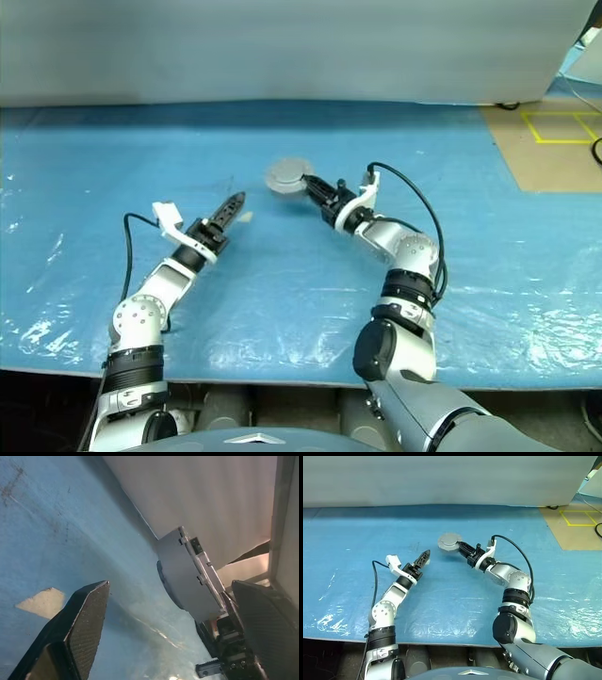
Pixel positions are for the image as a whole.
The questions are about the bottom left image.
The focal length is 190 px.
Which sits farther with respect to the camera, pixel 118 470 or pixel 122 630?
pixel 118 470

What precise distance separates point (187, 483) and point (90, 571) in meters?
0.45

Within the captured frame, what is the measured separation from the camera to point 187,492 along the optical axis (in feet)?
1.81

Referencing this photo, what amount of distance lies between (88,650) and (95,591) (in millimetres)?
25

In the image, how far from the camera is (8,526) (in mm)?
129

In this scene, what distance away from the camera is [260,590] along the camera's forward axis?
0.262 ft

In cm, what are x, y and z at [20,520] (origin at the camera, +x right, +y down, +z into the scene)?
(-10.1, -3.7, 14.2)

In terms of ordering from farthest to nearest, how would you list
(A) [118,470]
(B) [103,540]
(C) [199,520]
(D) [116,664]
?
(C) [199,520] → (A) [118,470] → (B) [103,540] → (D) [116,664]

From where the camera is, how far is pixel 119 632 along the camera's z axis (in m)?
0.20

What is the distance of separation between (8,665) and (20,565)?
6.3 cm

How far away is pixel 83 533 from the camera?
223 millimetres

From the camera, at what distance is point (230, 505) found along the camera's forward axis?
0.62 m

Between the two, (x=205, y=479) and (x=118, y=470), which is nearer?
(x=118, y=470)

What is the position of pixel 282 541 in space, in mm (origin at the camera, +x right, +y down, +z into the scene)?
(456, -94, 633)

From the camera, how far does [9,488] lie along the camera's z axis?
147 mm

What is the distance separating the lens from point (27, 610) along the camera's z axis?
11.4 centimetres

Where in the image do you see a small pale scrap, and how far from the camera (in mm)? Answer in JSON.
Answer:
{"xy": [41, 600], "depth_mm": 127}

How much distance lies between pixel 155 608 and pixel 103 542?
159 mm
